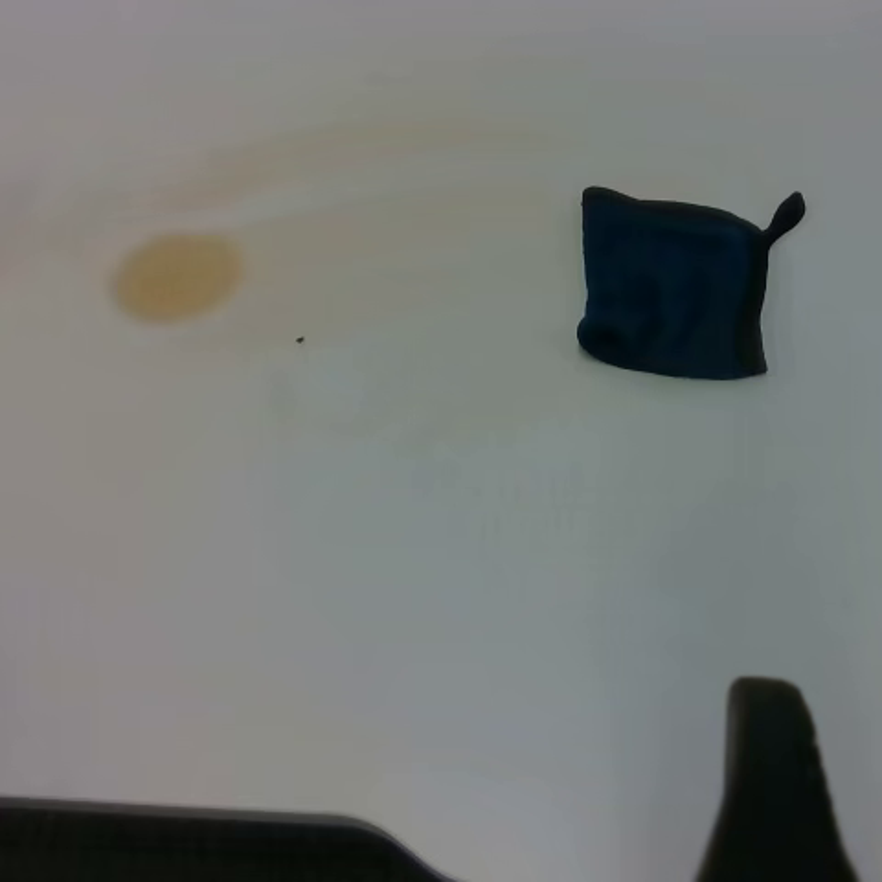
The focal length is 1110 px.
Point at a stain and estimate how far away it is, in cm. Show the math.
Position in the image: (177, 276)
Edges: (114, 278), (239, 278)
Apparent size = 239 − 114 = 125 px
Actual size ≈ 6.8 cm
Depth = focal length × actual size / apparent size = 1110 × 6.8 / 125 = 60.4 cm
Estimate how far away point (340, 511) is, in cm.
53.6
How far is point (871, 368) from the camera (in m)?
0.579
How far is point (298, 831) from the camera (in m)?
0.457
